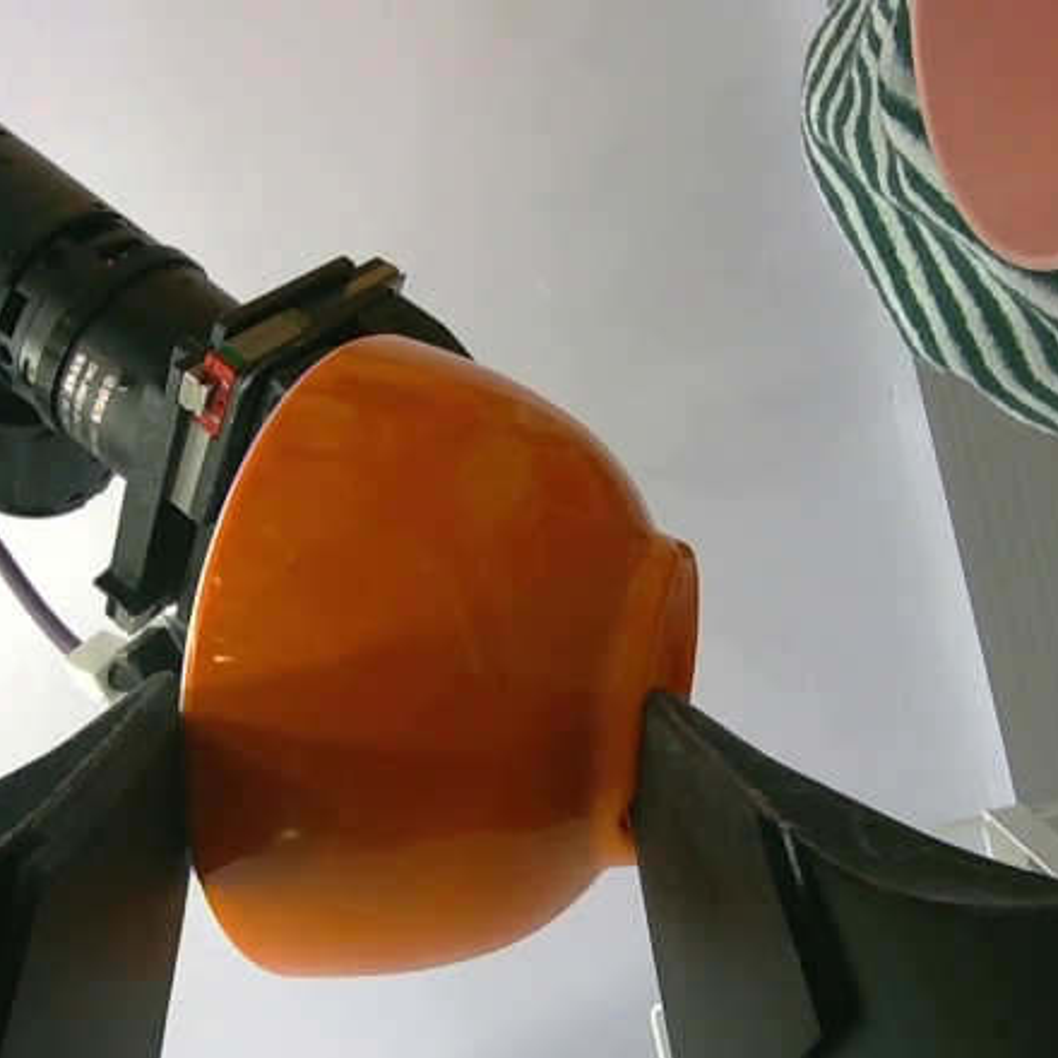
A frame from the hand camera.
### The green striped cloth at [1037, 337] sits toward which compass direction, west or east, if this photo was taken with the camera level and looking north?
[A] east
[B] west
A

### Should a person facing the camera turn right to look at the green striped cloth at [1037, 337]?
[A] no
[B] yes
A

